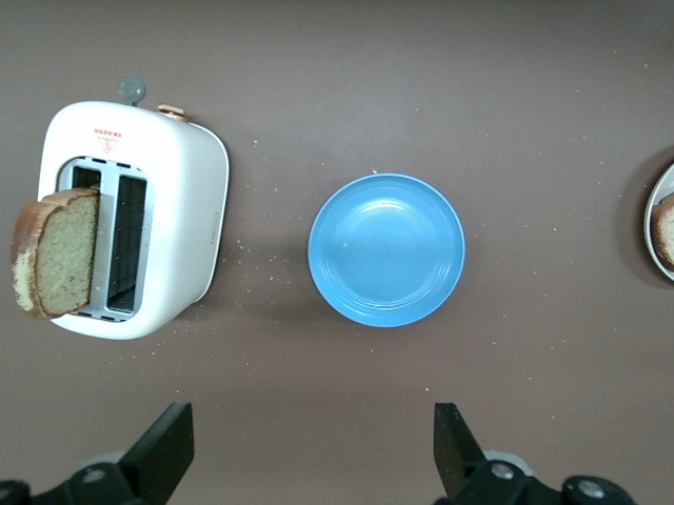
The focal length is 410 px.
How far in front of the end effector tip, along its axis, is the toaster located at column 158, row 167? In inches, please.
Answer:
8 inches.
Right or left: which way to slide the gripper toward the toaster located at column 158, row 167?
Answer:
Confirmed: left.
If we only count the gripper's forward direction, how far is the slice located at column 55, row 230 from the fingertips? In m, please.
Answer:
I'd say 0.16 metres.
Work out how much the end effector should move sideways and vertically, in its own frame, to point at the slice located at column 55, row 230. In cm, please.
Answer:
Aligning the claw with the slice located at column 55, row 230 in the tool frame takes 22 centimetres to the left and 7 centimetres up.
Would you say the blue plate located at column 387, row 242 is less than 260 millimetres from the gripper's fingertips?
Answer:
nope
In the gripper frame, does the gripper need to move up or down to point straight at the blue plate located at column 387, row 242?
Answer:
To aim directly at the blue plate located at column 387, row 242, the end effector must shift, in its own frame, up.
